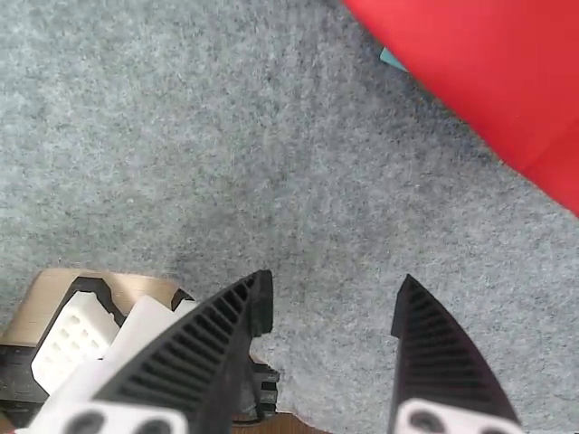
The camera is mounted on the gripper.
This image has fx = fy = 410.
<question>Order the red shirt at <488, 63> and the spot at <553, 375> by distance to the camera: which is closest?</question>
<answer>the red shirt at <488, 63></answer>
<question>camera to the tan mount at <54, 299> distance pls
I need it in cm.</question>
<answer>around 22.6 cm</answer>
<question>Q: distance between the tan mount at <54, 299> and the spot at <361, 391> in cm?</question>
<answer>around 18.1 cm</answer>
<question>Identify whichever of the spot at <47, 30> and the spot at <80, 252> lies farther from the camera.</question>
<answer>the spot at <80, 252></answer>
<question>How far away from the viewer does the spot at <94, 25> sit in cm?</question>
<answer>around 16.8 cm</answer>
